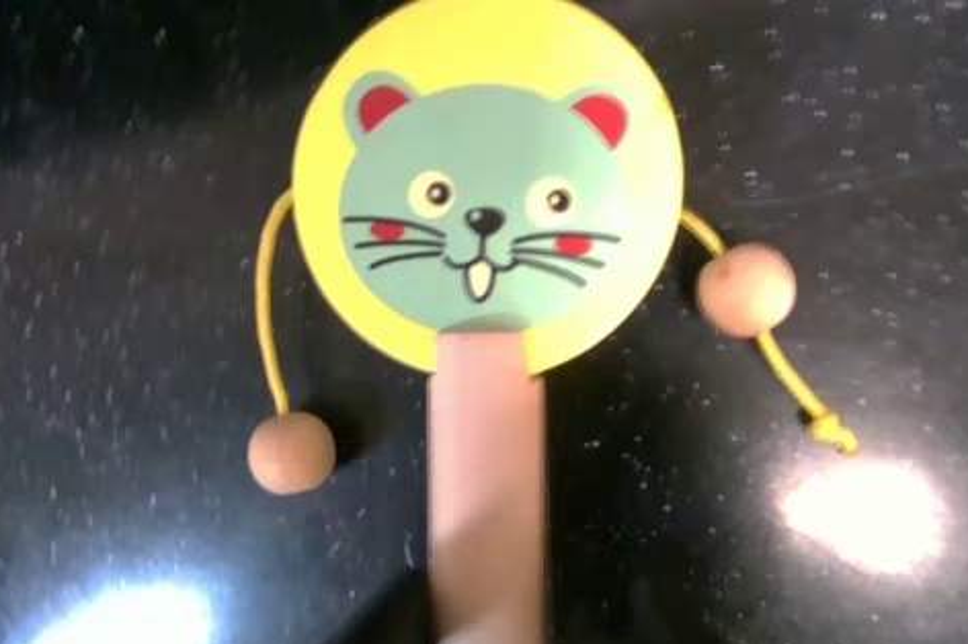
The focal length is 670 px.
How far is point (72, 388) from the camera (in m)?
0.104
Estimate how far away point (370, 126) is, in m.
0.080
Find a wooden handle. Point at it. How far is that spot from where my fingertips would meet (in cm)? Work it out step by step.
Where the fingertips would meet: at (533, 582), depth ≈ 9.9 cm
Wooden handle: at (487, 396), depth ≈ 8.0 cm
Forward = object depth − fingertip depth = 8.0 − 9.9 = -1.9 cm
Right of the fingertips ≈ -0.6 cm
Down from the fingertips ≈ -2.8 cm
Distance = √(forward² + right² + down²) = √((-1.9)² + (-0.6)² + (-2.8)²) = 3.4 cm
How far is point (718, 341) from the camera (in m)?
0.092
